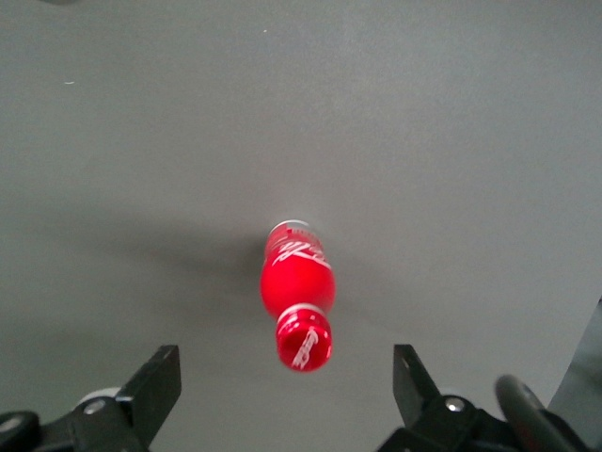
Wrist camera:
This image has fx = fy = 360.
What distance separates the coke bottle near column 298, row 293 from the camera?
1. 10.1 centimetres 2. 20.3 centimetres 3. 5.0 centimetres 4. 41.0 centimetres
2. 20.3 centimetres

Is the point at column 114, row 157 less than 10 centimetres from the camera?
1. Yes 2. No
2. No

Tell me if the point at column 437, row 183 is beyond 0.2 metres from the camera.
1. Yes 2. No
1. Yes

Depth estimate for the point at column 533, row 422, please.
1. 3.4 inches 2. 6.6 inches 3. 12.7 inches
1. 3.4 inches

